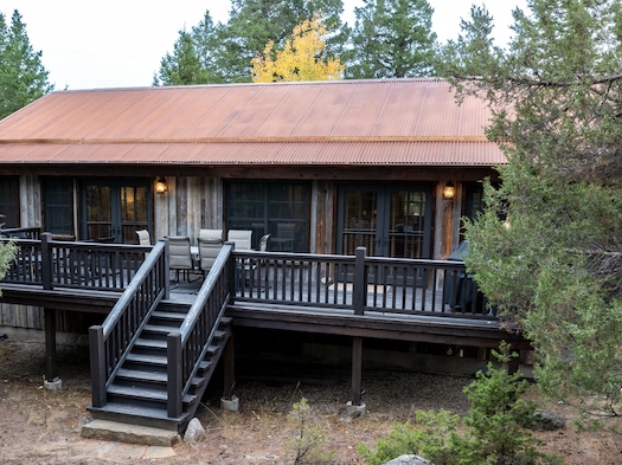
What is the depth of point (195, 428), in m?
6.621
